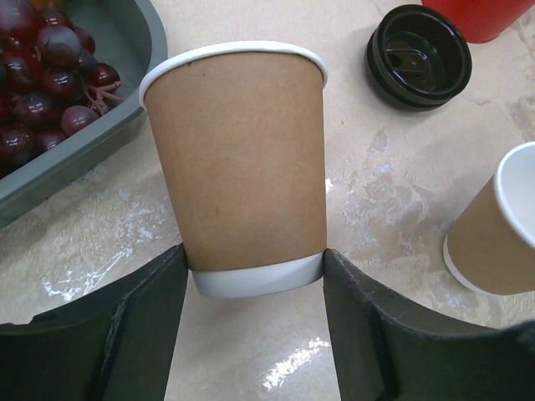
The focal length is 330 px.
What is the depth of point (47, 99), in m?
0.18
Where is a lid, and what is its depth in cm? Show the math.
Position in the image: (419, 60)
Endpoints: (381, 22), (455, 95)
Size in pixels = √((455 − 381)² + (95 − 22)²) = 104 px
Real size ≈ 8.5 cm
Distance from the camera = focal length × real size / size in pixels = 330 × 8.5 / 104 = 27.0 cm
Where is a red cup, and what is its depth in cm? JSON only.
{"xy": [480, 20], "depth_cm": 31.2}
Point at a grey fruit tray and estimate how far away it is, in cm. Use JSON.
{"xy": [125, 27], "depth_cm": 22.4}
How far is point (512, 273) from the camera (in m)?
0.20
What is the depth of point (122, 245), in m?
0.22
